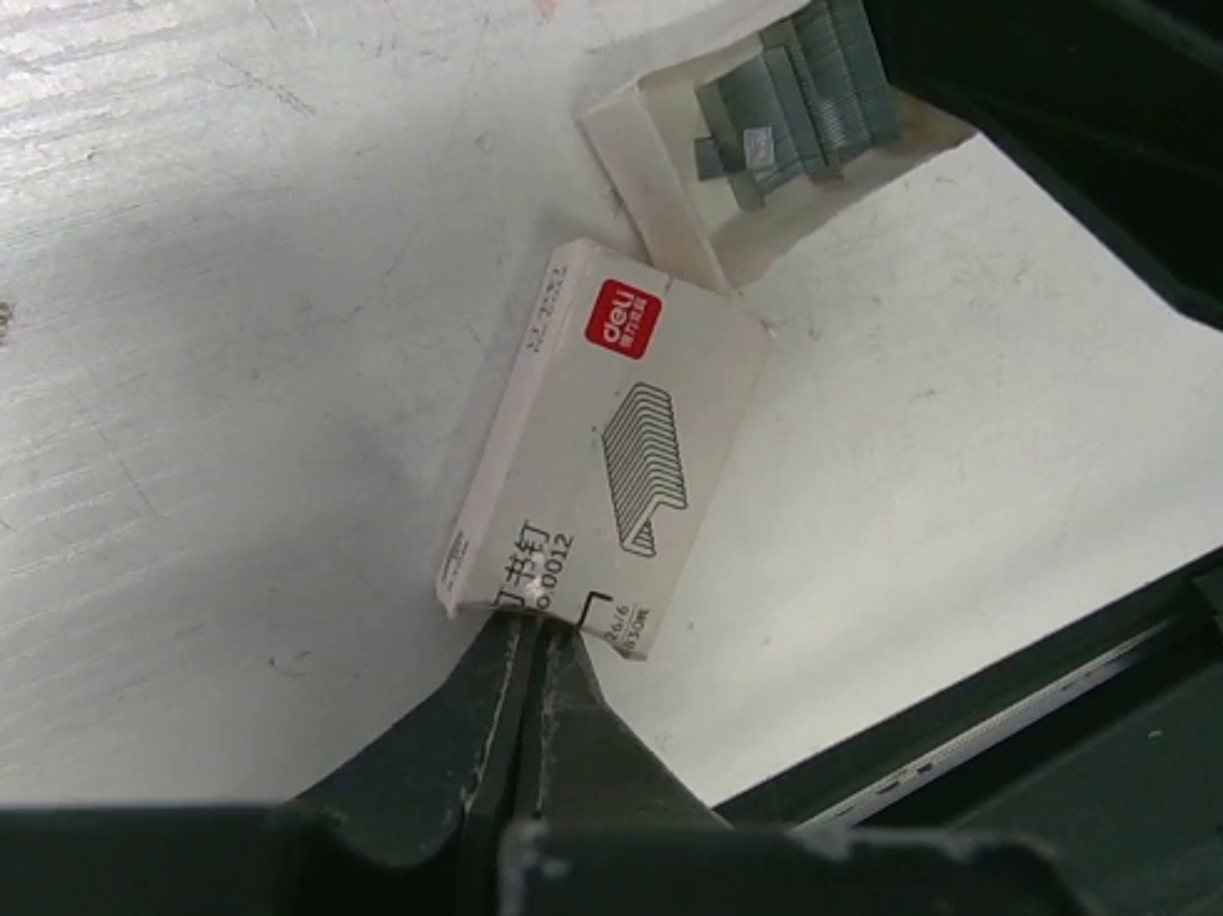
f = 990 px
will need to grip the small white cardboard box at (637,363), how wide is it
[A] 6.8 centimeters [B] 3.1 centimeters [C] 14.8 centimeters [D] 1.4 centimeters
[B]
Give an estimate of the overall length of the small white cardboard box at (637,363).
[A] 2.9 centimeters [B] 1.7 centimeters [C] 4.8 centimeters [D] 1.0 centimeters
[C]
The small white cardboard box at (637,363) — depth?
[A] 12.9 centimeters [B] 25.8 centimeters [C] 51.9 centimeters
[A]
